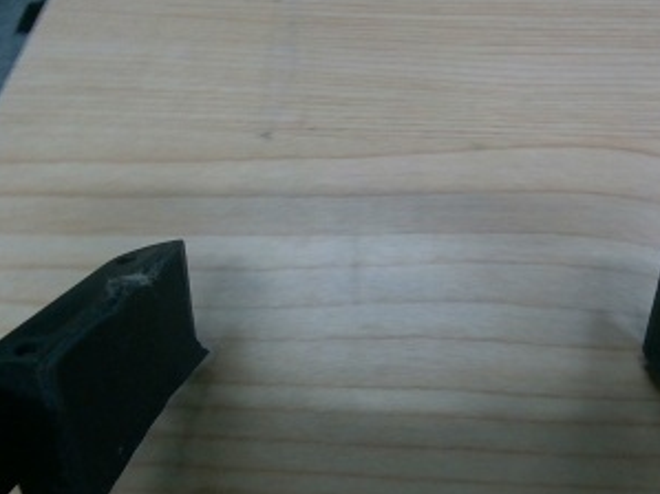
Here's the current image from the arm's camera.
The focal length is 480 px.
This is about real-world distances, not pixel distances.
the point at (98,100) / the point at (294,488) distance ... 12 centimetres
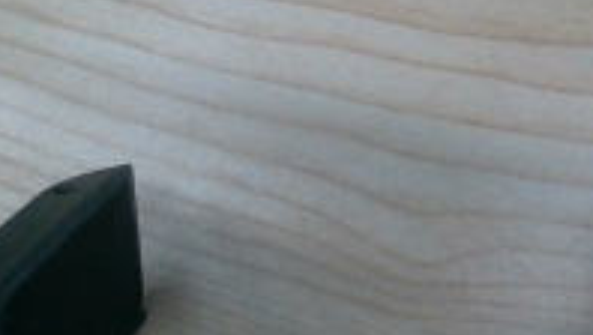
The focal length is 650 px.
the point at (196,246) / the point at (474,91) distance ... 6 centimetres
